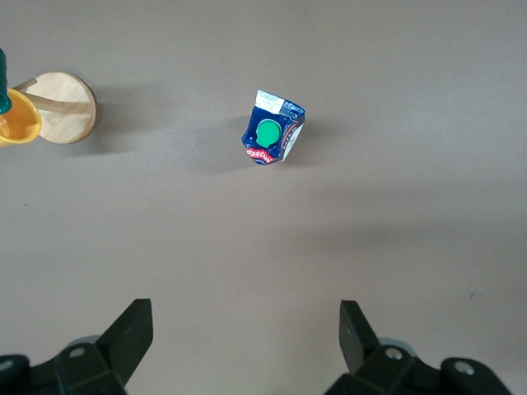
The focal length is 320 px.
The left/right displacement of the green cap at (269, 129) relative to the tool tip is 1.5 cm to the right.
For the fingertips to be even with the green cap at (269, 129), the arm must advance 27.8 cm.
For the jaws to point directly at the green cap at (269, 129), the camera frame direction is up.
